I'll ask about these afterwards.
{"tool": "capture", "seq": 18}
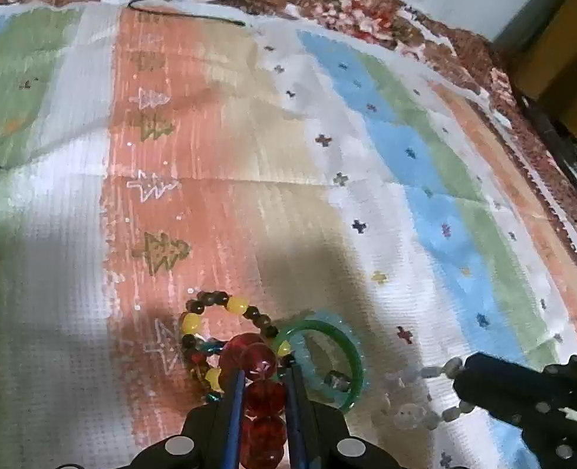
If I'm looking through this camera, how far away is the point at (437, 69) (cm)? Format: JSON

{"result_cm": 86.7}

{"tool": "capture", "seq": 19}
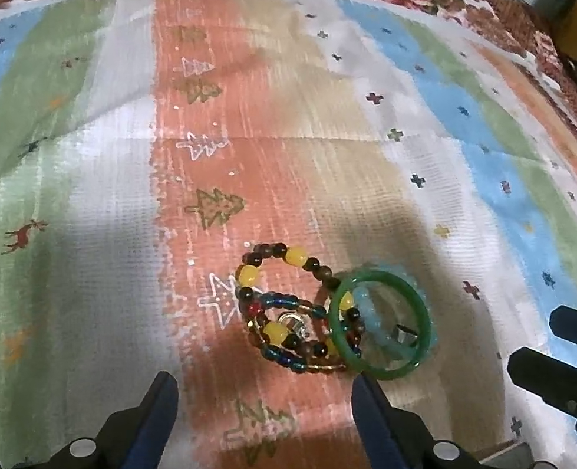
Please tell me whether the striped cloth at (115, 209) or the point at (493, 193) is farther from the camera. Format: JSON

{"result": "point at (493, 193)"}

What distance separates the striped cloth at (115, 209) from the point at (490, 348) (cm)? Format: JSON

{"result_cm": 29.9}

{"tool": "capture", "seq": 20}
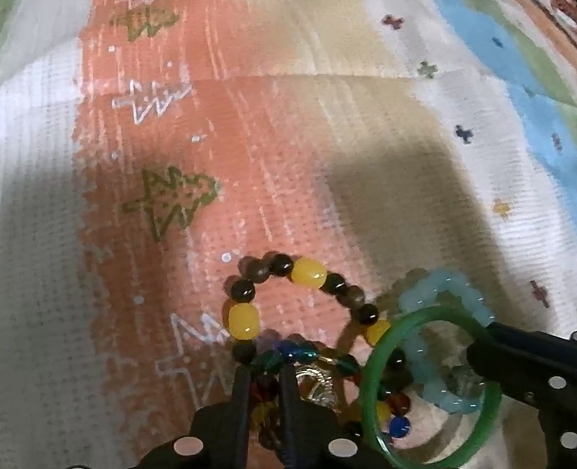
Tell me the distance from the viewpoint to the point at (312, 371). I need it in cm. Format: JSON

{"result_cm": 13.3}

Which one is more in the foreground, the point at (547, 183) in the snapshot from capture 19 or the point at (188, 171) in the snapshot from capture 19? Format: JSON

{"result": "point at (188, 171) in the snapshot from capture 19"}

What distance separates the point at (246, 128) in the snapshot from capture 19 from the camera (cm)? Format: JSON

{"result_cm": 30.9}

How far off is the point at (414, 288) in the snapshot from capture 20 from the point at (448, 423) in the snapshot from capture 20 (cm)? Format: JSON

{"result_cm": 6.6}

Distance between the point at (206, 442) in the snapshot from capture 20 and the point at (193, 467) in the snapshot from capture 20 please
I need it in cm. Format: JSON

{"result_cm": 0.9}

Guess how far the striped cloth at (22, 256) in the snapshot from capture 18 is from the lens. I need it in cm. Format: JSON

{"result_cm": 20.5}

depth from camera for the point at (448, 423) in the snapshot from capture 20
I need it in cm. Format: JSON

{"result_cm": 13.9}

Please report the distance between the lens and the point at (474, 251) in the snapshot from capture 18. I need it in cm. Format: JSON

{"result_cm": 42.5}

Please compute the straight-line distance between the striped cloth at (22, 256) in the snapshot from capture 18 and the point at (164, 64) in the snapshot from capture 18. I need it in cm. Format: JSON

{"result_cm": 29.5}

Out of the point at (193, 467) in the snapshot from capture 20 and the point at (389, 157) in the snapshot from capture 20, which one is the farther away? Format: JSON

{"result": "point at (389, 157) in the snapshot from capture 20"}

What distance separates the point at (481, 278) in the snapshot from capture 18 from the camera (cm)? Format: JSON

{"result_cm": 40.1}

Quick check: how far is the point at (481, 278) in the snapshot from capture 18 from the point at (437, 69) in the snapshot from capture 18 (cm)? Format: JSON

{"result_cm": 71.1}

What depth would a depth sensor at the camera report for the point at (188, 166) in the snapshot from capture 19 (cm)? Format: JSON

{"result_cm": 27.3}

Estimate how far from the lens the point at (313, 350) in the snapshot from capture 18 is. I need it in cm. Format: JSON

{"result_cm": 25.5}

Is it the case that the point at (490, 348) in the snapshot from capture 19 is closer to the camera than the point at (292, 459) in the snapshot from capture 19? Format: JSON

{"result": false}

